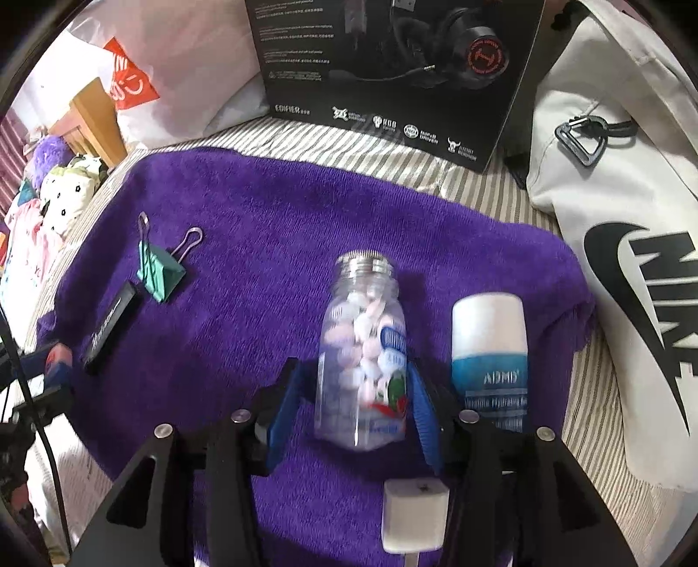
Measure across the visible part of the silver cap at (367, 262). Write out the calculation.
True size ~ 2.5 cm
Endpoints: (335, 264), (389, 262)
Apparent size = sqrt((389 - 335)**2 + (264 - 262)**2) = 54 px
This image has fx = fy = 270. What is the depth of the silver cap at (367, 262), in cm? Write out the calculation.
Depth = focal length * true size / apparent size = 270 * 2.5 / 54 = 12.5 cm
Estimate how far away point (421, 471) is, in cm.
10.6
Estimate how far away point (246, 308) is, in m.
0.139
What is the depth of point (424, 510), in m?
0.078
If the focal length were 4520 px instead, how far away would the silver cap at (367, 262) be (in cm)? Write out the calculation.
Depth = focal length * true size / apparent size = 4520 * 2.5 / 54 = 209.3 cm
